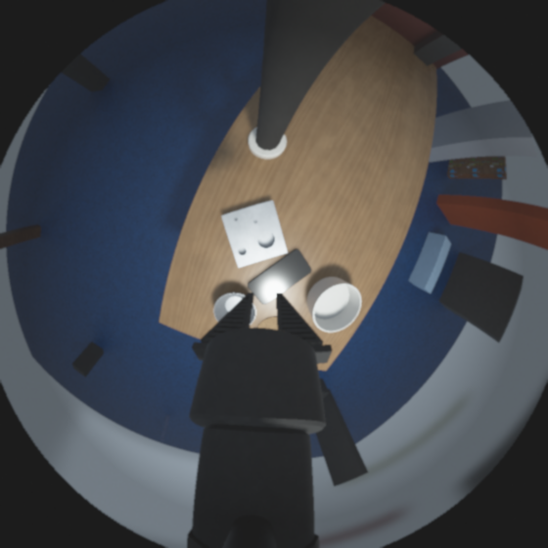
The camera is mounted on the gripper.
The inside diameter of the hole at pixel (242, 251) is 19 mm.
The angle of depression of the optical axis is 71°.
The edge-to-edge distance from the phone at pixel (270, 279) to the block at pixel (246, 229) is 9 mm.
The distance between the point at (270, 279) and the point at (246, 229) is 140 mm.
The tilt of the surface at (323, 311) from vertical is 90°.
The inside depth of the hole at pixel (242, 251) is 16 mm.
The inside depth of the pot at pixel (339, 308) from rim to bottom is 59 mm.
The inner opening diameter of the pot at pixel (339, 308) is 136 mm.
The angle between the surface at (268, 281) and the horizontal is 0°.
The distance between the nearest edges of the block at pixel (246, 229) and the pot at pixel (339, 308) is 124 mm.
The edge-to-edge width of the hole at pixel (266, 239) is 41 mm.
